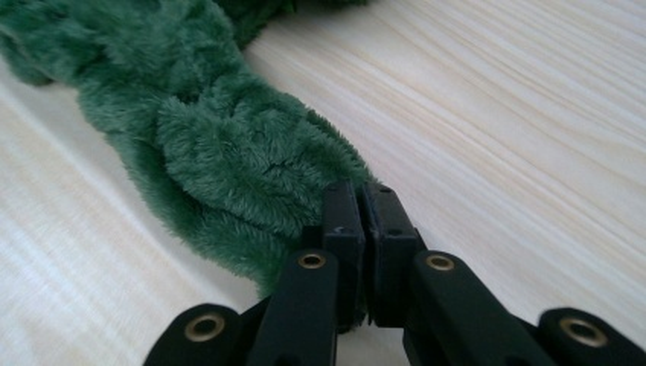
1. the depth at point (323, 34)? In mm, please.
159 mm
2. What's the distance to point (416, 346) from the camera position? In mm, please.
69 mm
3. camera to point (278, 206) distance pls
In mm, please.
94 mm
